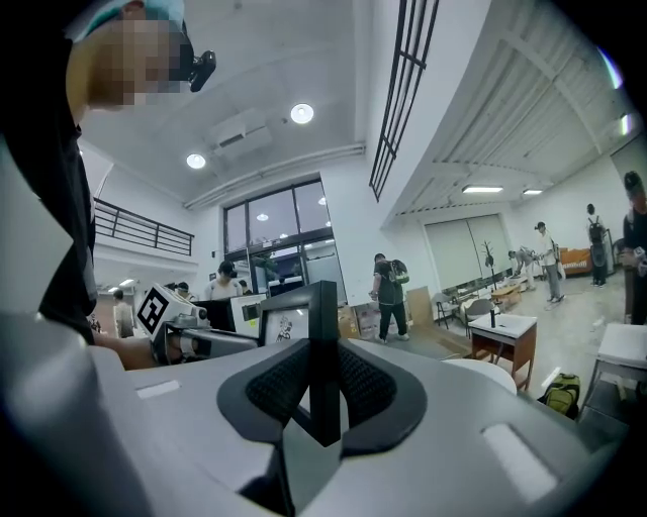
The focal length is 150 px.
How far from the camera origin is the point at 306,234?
415.2cm

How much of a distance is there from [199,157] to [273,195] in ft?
7.937

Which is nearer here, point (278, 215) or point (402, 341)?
point (402, 341)

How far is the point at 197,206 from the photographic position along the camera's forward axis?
14.149ft

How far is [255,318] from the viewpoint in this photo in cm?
130.2

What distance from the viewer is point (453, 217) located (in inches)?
139.24

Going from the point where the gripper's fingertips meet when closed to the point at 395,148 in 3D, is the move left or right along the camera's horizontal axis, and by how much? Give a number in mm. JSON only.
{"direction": "right", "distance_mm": 1226}

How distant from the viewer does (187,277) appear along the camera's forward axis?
13.022ft

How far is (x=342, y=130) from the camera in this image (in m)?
3.346

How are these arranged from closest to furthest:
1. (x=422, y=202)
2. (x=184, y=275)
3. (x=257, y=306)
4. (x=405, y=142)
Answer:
(x=257, y=306) → (x=405, y=142) → (x=422, y=202) → (x=184, y=275)

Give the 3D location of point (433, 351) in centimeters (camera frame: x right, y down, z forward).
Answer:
(152.1, 123.6, 166.0)

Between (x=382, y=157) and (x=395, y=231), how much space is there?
1.831 meters

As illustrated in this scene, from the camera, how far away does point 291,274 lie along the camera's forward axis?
4.248m

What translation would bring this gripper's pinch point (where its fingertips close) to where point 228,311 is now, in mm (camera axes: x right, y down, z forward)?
(-778, 355, 1019)

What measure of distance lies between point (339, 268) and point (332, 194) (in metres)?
2.037

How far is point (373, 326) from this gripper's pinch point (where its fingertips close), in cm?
329.8

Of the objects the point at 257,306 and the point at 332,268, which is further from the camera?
the point at 332,268

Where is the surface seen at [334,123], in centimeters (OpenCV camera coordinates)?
(28.5, -360.8, 313.8)

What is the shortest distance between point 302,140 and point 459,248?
5391 millimetres

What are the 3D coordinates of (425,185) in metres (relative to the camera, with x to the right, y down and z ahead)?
(1.896, -1.443, 2.350)

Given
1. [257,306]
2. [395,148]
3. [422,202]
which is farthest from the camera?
[422,202]

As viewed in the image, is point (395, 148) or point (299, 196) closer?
point (395, 148)

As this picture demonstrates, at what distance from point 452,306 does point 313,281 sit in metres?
3.515

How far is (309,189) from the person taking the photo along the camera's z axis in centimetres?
437.6

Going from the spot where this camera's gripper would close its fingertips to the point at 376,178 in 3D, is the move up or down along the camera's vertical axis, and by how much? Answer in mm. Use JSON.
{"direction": "up", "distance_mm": 2119}

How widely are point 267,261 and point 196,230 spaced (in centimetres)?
300.9

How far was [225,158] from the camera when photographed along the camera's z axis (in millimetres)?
3490
